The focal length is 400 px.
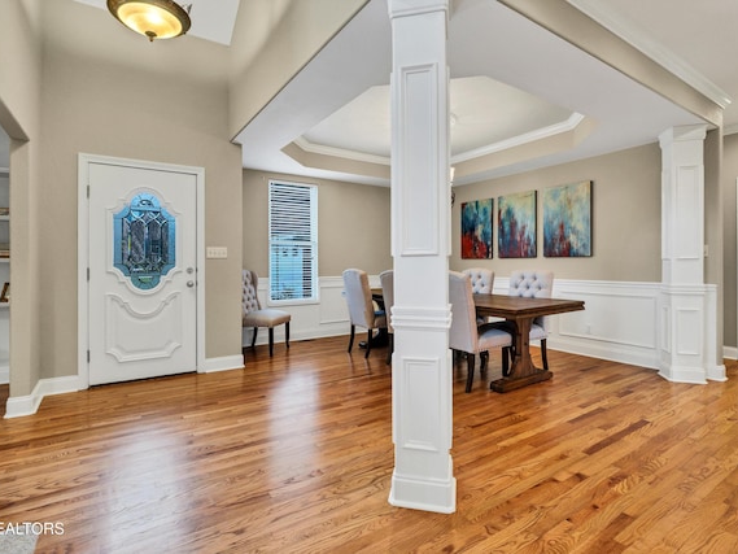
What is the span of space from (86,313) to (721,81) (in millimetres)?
5843

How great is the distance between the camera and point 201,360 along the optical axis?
3.95 meters

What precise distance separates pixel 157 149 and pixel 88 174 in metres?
0.62

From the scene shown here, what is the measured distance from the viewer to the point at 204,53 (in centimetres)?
389

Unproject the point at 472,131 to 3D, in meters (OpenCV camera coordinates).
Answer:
(1.26, -1.77, 4.86)

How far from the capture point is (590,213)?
15.6ft

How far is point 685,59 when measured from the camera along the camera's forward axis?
10.3ft

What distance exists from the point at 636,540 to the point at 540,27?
8.20 ft

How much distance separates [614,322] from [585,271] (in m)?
0.67

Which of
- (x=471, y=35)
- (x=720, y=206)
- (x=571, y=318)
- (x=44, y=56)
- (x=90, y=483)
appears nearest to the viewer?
(x=90, y=483)

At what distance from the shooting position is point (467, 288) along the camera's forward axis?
316cm

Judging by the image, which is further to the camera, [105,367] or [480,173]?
[480,173]

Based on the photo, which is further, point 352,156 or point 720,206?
point 352,156

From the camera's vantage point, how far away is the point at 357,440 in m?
2.43

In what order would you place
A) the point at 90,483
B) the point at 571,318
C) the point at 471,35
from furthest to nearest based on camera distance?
the point at 571,318, the point at 471,35, the point at 90,483

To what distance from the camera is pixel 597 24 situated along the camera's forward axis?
8.37 feet

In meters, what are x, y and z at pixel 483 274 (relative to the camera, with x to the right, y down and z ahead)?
(1.41, -0.03, 4.94)

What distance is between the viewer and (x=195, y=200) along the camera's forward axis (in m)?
3.90

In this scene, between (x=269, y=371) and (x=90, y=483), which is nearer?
(x=90, y=483)

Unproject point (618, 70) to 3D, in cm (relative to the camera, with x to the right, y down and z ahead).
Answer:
(168, -139, 272)

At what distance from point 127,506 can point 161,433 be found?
81 centimetres

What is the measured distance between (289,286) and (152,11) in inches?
150

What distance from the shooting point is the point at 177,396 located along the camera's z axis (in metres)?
3.26
